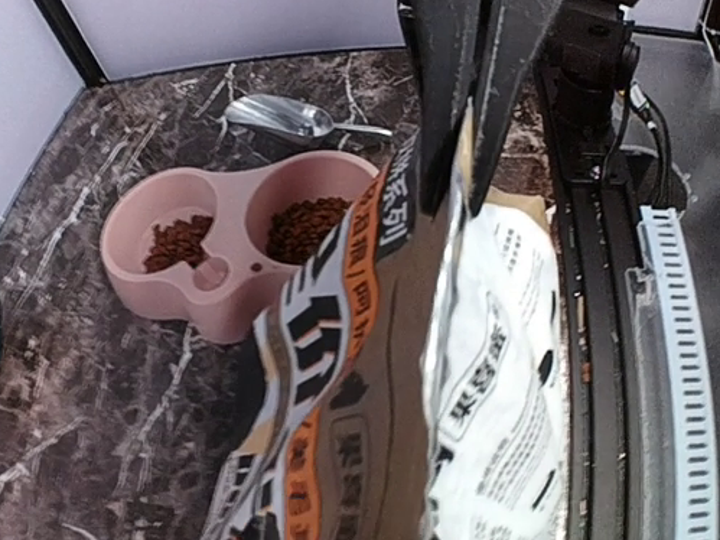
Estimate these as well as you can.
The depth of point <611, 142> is 0.463 m.
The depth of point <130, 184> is 0.558 m.
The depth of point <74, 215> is 0.548 m.
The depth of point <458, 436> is 0.118 m.
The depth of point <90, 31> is 0.695 m.
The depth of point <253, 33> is 0.694 m.
